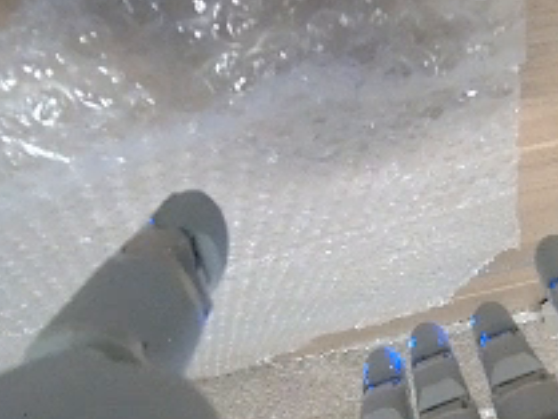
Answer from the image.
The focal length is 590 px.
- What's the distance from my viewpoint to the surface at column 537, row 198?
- 31.9 cm
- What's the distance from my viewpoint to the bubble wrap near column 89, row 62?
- 16.4 cm
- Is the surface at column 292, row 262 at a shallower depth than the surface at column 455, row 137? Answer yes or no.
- no
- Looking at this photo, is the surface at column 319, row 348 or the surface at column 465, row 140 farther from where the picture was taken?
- the surface at column 319, row 348
